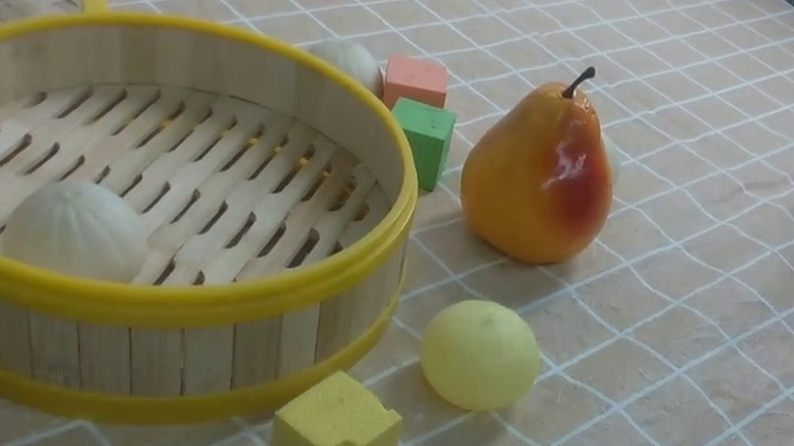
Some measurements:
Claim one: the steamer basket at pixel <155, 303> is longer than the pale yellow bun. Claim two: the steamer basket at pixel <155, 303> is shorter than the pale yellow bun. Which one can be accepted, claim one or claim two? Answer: Claim one
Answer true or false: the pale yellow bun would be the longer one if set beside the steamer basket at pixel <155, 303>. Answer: False
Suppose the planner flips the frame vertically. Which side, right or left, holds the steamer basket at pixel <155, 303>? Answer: Left
